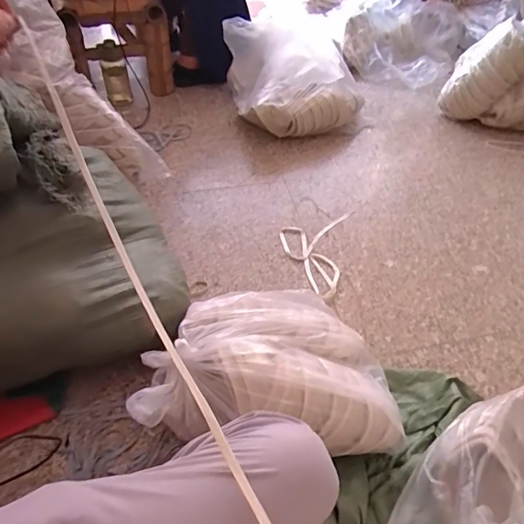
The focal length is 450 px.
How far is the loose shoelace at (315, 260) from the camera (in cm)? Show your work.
Edges: (328, 224), (327, 301)
Physical size ≈ 19.6 cm
Apparent size = √((328 - 327)² + (301 - 224)²) = 77 px
Distance from the camera = focal length × physical size / apparent size = 450 × 19.6 / 77 = 114.5 cm
